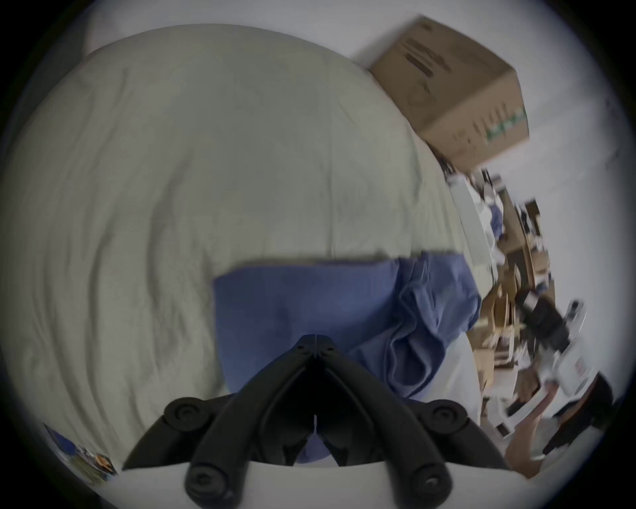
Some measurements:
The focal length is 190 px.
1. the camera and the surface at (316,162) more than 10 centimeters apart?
yes
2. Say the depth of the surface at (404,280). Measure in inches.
About 8.3 inches.
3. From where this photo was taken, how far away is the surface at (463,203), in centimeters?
46.6 centimeters, roughly.
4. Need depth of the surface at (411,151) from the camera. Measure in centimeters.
Depth: 41.6 centimeters.
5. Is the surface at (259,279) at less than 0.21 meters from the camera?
yes
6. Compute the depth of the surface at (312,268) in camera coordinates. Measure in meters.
0.165 meters from the camera.
